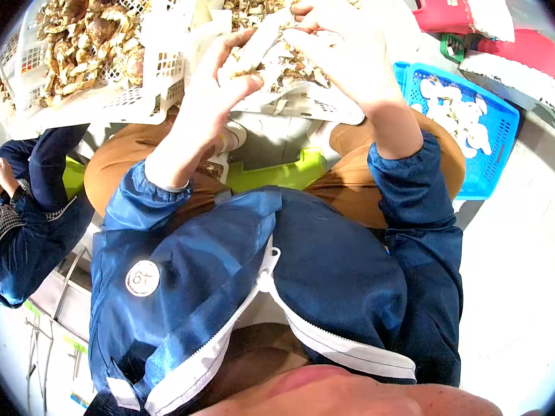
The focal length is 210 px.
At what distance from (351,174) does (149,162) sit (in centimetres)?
33.0

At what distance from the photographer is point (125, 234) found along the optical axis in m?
0.23

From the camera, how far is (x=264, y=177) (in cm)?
72.2

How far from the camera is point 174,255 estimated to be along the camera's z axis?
153mm

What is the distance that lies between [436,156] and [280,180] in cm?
52.6

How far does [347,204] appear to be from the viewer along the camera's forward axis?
36.9 centimetres

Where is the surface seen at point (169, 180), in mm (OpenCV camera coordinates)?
(-127, -32, 226)

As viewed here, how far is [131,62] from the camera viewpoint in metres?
0.20

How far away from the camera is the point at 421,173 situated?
0.19 meters

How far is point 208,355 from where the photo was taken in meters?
0.08

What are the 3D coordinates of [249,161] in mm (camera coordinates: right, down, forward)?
(-105, -177, 790)

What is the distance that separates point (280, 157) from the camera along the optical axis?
0.79 metres

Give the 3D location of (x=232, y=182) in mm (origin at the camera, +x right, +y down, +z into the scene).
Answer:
(-161, -91, 751)

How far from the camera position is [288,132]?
0.73 m
